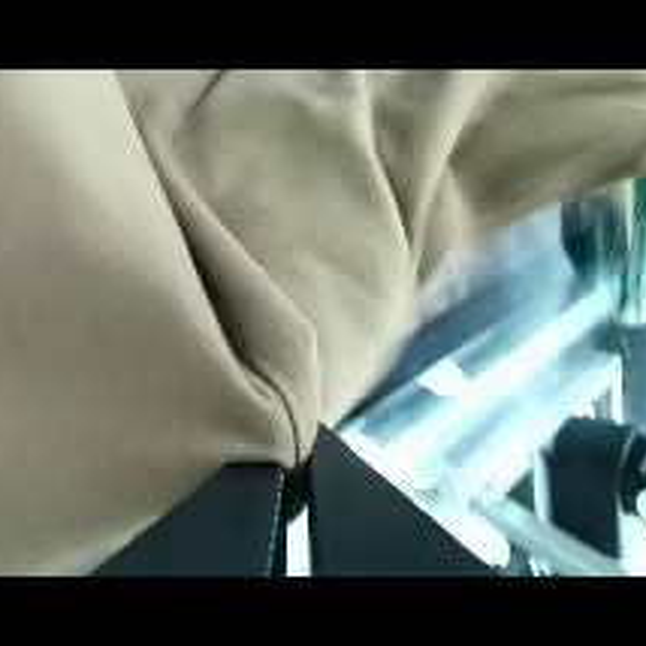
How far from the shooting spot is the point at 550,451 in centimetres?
75.1

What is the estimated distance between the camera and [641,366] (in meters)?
0.997

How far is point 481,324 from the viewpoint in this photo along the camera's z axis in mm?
684

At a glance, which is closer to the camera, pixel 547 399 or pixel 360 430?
pixel 360 430

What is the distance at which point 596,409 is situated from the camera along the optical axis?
0.870 m

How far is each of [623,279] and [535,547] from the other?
0.442 metres

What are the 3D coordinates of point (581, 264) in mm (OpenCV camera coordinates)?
(290, -66, 828)

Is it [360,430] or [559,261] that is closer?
[360,430]

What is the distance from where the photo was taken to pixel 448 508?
639mm

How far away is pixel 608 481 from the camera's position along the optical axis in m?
0.718

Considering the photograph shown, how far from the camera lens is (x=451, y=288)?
64.2 centimetres

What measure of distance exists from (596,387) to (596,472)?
153 millimetres

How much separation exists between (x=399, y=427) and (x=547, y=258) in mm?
296

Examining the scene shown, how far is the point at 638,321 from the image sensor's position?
0.919 m

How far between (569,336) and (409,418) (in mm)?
299

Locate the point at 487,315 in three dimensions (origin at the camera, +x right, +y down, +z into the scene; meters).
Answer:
(0.155, -0.007, 0.692)

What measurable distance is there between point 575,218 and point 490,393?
0.821 feet

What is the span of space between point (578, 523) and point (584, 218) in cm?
33.2

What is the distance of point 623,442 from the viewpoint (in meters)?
0.725

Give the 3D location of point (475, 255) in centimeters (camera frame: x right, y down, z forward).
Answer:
(13.8, -6.2, 66.6)
